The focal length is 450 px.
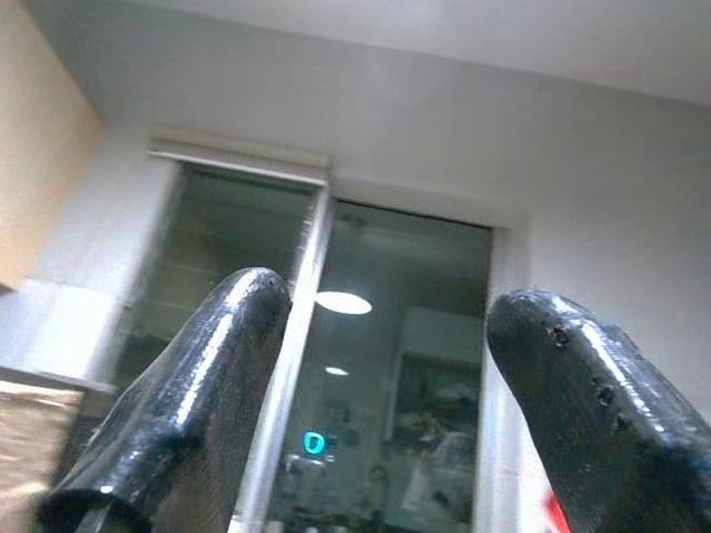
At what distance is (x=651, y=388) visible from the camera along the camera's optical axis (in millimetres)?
62

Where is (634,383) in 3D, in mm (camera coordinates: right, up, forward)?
(39, -16, 63)

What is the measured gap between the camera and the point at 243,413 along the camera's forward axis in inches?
2.88

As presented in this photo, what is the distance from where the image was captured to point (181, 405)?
0.059 m

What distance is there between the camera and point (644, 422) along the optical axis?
0.059 meters

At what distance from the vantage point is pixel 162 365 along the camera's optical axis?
0.218ft

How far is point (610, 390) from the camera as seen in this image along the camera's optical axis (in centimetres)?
6.4

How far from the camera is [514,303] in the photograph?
0.092 metres

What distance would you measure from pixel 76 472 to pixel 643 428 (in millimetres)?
74

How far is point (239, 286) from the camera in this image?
86 millimetres

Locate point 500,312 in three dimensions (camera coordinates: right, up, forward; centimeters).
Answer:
(3.2, -1.0, 10.0)

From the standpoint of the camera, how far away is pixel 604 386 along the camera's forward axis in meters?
0.066

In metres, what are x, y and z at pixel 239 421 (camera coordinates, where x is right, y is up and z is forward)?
(-0.018, -0.025, 0.072)
